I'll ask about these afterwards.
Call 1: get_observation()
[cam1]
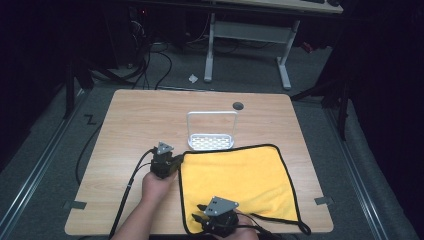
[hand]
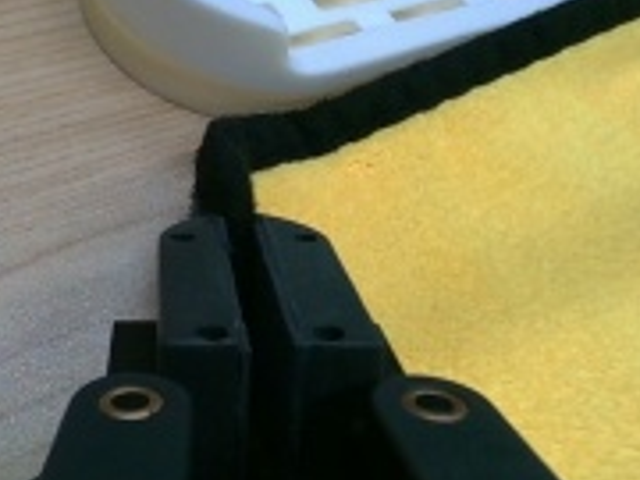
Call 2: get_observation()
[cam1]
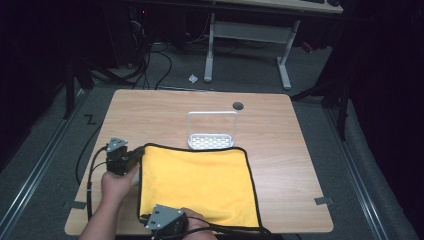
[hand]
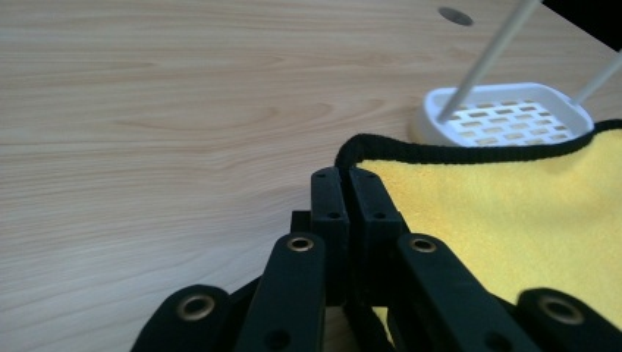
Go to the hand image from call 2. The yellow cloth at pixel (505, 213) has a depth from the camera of 7.6 inches.
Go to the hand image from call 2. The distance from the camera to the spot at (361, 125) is 9.3 inches.
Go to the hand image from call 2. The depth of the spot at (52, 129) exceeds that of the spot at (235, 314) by 4.5 inches.
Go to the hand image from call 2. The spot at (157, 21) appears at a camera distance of 10.4 inches.
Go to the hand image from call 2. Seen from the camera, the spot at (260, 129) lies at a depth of 8.3 inches.
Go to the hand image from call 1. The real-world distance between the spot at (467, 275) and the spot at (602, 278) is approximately 1.1 inches.
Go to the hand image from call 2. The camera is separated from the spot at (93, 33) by 9.2 inches.
